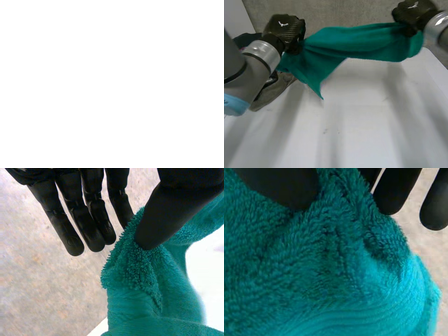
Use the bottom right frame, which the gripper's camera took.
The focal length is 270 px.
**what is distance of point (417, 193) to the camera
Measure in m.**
0.555

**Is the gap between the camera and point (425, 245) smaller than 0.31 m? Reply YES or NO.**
NO

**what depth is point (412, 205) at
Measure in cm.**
56.1

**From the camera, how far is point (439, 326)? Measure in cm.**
55.0

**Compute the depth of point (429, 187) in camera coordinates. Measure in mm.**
545

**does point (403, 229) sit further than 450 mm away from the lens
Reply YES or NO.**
YES

